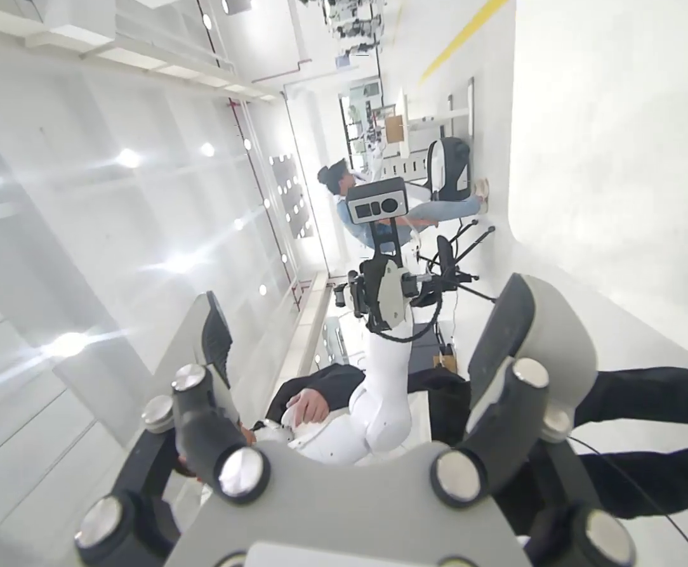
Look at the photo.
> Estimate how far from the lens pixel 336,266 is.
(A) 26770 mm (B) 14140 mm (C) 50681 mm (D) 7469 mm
D
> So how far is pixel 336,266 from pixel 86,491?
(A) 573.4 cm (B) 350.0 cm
A
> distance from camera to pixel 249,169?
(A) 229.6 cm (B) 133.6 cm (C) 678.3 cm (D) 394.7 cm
C
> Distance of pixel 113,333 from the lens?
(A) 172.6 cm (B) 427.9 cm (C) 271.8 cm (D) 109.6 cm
B
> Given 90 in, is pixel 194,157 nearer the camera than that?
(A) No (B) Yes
A
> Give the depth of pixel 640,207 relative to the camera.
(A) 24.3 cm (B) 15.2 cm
A
